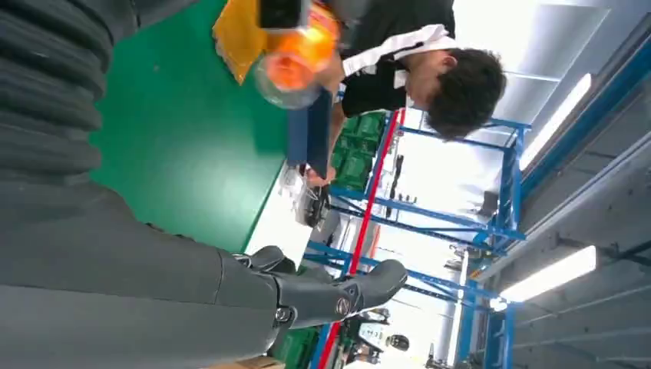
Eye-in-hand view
is pixel x=326, y=96 more distant from the lens than pixel x=259, y=36
(Y/N)
=> Y
is pixel x=307, y=186 more distant from the lens than pixel x=368, y=332
(Y/N)
=> N
is pixel x=378, y=324 more distant from the lens than pixel x=348, y=260
(Y/N)
=> Y
Say whether pixel x=292, y=152 is located less than 1.3 meters from the camera that shot this. (Y/N)
=> Y
how far is pixel x=292, y=152 from pixel x=326, y=96 in real life
[meters] Tell me briefly.
=> roughly 0.196 meters
